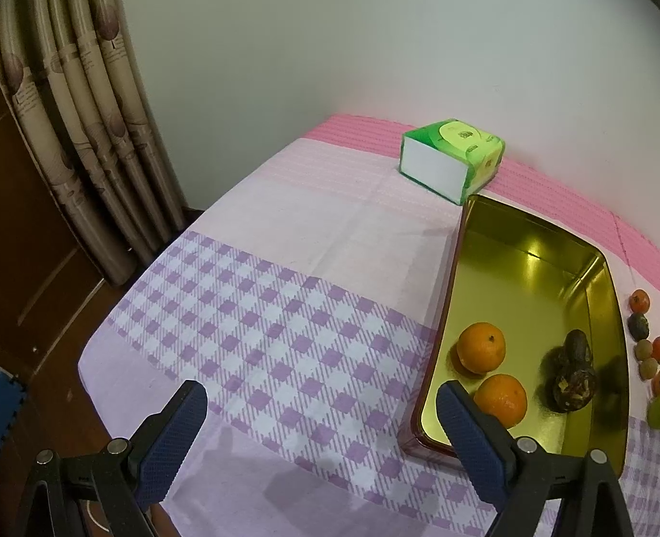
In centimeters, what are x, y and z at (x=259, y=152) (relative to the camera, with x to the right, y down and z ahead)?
(-18.1, -30.5, 71.7)

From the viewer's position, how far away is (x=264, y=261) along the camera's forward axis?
27.4cm

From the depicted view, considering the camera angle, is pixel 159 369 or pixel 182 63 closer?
pixel 159 369

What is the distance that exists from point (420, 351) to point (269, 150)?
0.645m

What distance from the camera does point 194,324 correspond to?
23.1 cm

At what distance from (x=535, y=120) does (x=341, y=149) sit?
1.101ft

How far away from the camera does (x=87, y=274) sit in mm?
879

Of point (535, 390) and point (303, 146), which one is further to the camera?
point (303, 146)

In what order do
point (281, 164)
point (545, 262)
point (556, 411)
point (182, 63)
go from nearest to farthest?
point (556, 411) → point (545, 262) → point (281, 164) → point (182, 63)

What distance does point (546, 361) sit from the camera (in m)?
0.195

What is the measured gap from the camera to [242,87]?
582mm

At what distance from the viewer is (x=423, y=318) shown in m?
0.229

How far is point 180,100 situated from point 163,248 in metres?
0.580

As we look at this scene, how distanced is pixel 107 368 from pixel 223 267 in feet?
0.496

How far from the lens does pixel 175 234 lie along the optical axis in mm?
1055

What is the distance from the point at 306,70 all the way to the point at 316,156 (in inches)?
9.96

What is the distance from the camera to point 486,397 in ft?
0.507

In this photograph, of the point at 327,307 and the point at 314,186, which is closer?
the point at 327,307

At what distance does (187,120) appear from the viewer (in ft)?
2.409

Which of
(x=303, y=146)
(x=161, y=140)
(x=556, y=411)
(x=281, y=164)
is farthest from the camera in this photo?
(x=161, y=140)

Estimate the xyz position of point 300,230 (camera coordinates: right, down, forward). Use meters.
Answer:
(-0.030, -0.039, 0.300)

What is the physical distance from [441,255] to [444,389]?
19.6 centimetres

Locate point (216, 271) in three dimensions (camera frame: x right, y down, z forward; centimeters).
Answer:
(-10.8, 0.1, 26.9)
